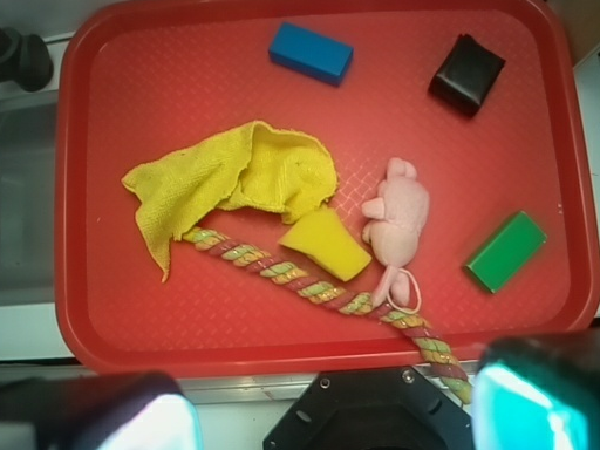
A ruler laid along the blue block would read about 6.1 cm.
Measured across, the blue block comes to 3.4 cm.
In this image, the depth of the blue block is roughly 29.2 cm.
